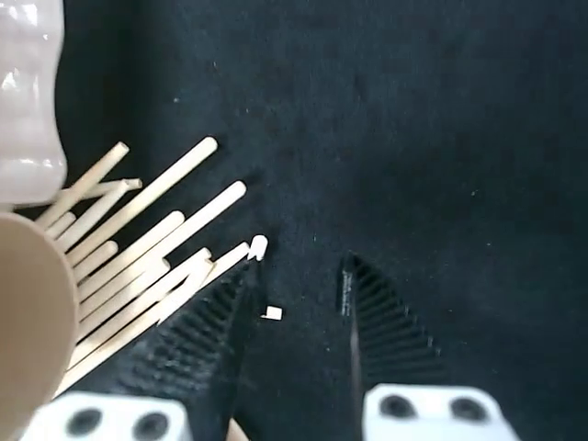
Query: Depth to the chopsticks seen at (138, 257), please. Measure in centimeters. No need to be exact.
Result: 17
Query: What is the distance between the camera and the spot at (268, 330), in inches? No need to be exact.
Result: 7
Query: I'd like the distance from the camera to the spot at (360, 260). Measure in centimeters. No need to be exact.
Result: 13
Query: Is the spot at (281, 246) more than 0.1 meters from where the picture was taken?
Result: yes
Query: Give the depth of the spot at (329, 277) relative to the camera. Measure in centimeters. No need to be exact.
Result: 17
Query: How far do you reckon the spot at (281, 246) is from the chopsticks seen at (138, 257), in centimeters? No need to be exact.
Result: 6
